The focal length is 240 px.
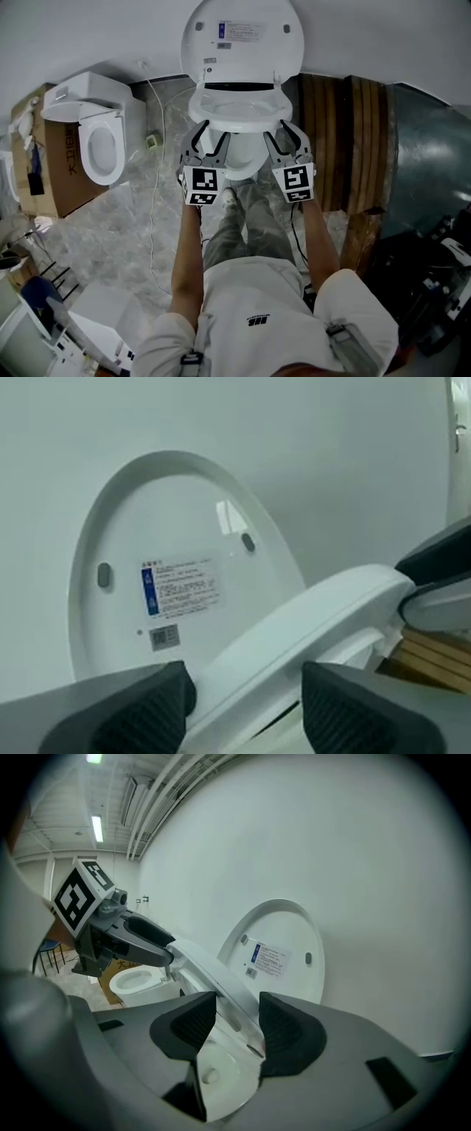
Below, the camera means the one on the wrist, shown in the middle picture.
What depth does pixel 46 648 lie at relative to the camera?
40.7 cm

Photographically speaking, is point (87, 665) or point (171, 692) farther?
point (87, 665)

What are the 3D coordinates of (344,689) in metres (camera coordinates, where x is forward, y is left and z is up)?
(0.070, -0.034, -0.040)

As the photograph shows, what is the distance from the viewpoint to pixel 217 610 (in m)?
0.467

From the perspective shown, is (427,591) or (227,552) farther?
(227,552)

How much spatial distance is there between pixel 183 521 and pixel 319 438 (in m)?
0.485

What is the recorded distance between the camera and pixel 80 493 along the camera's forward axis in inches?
15.03

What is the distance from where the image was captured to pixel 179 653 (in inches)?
17.18

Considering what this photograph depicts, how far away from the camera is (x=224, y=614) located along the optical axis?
47.4 cm

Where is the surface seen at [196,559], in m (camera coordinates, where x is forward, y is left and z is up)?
(0.445, 0.071, 0.011)

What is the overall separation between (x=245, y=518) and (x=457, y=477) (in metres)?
2.100

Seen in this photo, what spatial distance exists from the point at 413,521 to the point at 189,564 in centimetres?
119.9

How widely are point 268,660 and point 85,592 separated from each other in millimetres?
355

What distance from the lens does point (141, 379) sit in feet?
1.237

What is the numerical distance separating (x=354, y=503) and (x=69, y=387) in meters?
0.844

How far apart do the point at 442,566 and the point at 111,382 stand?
1.830 feet

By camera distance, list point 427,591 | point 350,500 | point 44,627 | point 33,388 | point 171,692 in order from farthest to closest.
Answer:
1. point 350,500
2. point 44,627
3. point 33,388
4. point 427,591
5. point 171,692

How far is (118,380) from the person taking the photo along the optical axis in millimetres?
358

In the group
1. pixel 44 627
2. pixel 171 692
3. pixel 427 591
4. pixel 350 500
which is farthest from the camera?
pixel 350 500

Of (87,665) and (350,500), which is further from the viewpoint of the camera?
(350,500)

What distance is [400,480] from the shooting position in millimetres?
925

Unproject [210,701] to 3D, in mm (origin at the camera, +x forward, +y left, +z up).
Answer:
(97, 10, -57)

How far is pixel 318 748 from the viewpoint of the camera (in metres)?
0.082
